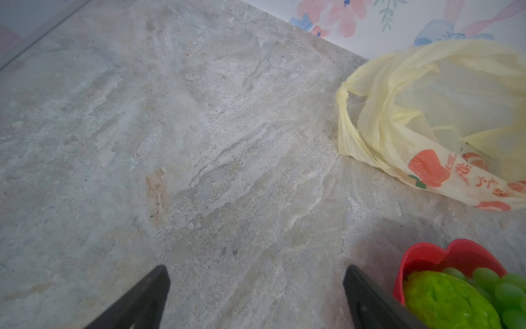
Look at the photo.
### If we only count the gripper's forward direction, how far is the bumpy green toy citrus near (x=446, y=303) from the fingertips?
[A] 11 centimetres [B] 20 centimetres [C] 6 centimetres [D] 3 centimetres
D

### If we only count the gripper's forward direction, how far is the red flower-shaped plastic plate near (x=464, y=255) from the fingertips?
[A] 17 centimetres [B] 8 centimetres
B

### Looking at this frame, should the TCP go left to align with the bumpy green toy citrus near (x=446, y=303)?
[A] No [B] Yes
A

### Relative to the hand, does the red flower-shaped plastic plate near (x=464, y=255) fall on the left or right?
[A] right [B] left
A

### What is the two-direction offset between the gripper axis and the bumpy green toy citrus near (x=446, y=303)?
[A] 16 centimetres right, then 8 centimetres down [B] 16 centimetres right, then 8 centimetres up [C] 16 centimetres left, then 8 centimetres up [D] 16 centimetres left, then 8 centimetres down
A

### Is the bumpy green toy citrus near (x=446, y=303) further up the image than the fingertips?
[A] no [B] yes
A

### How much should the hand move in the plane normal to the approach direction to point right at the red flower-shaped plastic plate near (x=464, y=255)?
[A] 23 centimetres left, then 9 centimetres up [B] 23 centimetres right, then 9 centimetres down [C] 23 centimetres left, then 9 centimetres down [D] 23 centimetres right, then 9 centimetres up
B

